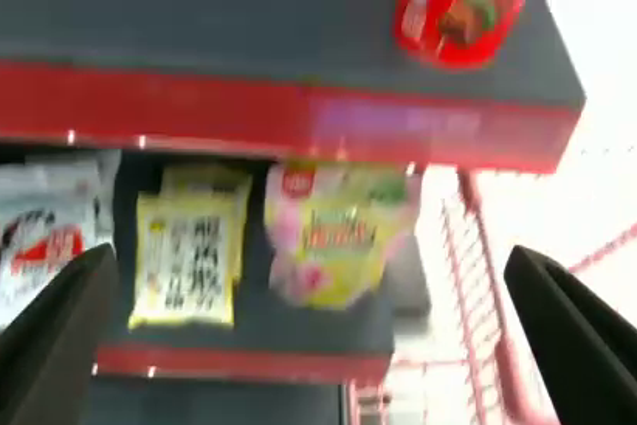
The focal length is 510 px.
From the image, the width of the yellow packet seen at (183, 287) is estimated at 0.12 meters.
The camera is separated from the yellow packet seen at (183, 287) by 0.65 meters.
